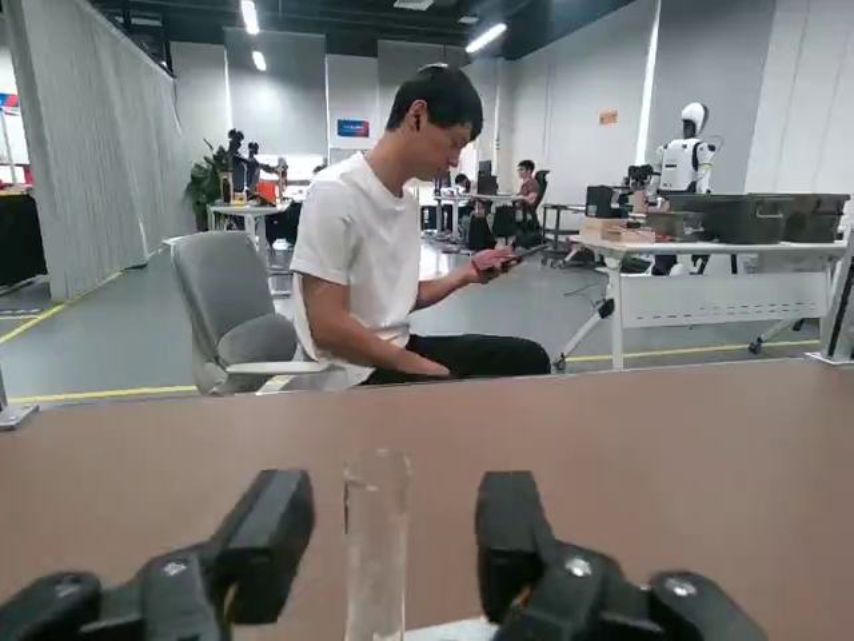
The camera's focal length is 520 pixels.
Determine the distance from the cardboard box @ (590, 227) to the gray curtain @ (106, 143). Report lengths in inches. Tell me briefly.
Around 179.1 inches, point to point.
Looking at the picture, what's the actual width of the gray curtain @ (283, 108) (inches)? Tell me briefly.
Just about 43.4 inches.
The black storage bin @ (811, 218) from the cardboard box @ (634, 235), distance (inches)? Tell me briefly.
roughly 38.1 inches
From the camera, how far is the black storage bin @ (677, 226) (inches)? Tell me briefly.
93.9 inches.
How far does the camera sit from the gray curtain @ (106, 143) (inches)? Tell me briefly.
Around 186.5 inches.
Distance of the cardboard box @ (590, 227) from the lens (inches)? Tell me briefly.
99.6 inches or so.
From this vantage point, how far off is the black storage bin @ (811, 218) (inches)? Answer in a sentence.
The black storage bin @ (811, 218) sits about 98.8 inches away.
